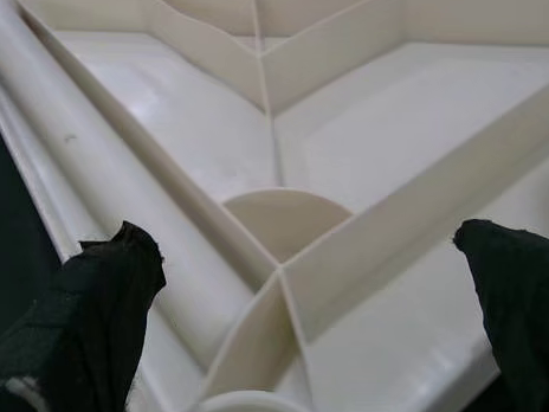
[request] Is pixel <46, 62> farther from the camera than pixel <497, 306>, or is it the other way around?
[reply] pixel <46, 62>
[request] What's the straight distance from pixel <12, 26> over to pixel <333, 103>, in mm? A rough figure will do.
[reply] 230
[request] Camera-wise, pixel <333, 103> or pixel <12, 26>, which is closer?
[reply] pixel <333, 103>
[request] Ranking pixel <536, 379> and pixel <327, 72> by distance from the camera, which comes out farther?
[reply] pixel <327, 72>
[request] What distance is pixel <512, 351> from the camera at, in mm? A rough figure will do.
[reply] 83
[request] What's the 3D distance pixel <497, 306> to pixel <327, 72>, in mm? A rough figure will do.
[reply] 191
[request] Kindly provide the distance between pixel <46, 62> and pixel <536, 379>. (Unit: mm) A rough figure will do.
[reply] 293
